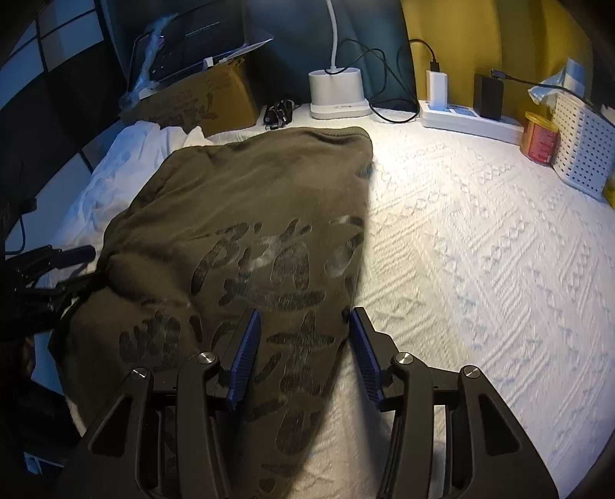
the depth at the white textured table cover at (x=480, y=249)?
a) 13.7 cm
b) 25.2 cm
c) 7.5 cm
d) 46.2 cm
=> a
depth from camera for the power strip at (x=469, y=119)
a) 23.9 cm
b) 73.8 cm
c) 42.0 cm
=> a
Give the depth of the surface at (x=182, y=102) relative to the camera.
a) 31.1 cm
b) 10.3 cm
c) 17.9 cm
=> a
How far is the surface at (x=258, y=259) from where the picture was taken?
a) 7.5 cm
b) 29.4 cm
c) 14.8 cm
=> c
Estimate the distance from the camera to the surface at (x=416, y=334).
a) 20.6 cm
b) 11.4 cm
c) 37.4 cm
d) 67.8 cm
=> b
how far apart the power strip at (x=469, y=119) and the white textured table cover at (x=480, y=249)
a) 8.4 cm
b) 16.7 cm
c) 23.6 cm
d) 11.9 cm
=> c
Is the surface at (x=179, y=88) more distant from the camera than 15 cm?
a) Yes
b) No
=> a
